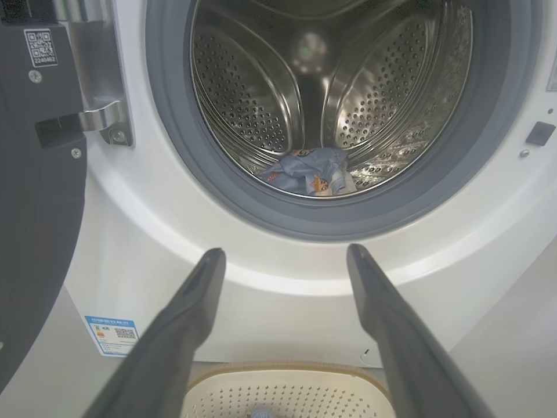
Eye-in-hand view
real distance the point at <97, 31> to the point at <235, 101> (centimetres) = 40
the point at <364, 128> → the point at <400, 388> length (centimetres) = 63
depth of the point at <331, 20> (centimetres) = 51
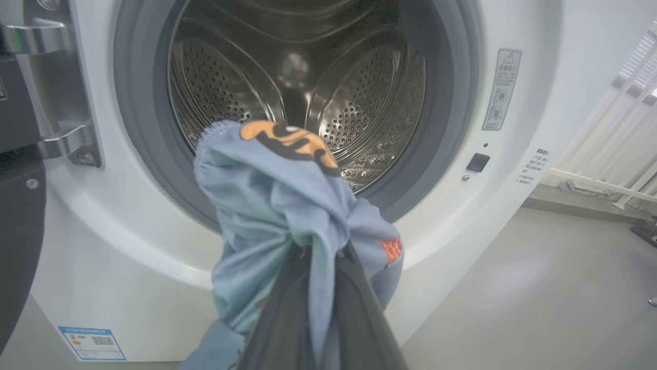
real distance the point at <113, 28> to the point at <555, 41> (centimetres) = 37
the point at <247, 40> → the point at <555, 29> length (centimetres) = 47
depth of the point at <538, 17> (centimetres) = 22
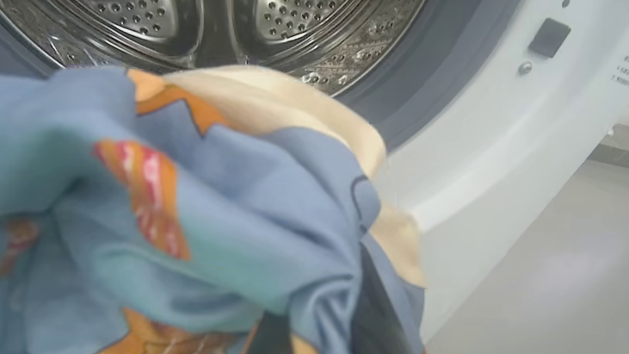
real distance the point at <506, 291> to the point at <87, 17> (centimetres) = 81
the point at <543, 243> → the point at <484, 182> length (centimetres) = 78
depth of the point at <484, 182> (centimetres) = 33
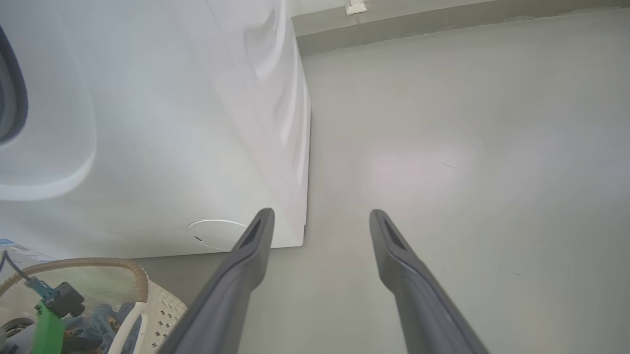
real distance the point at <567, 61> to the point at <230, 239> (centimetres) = 93
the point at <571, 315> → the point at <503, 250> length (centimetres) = 11
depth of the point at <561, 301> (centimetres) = 30
